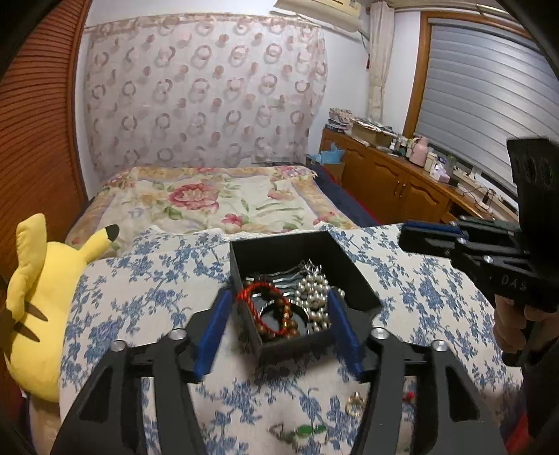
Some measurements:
Which one is more distant from the lens: the black box at pixel (x=353, y=280) or the surface at (x=399, y=200)?
Answer:
the surface at (x=399, y=200)
Which one is more distant from the lens: the flowery cloth at pixel (x=140, y=298) or the surface at (x=408, y=75)?
Answer:
the surface at (x=408, y=75)
Which one is more distant from the lens: the surface at (x=386, y=249) or the surface at (x=292, y=405)?
Answer:
the surface at (x=386, y=249)
Which one is more distant from the lens: the surface at (x=318, y=84) or the surface at (x=284, y=415)?
Answer:
the surface at (x=318, y=84)
does the surface at (x=139, y=351) sit further than 40 millimetres away from the lens
Answer yes or no.
Answer:
yes
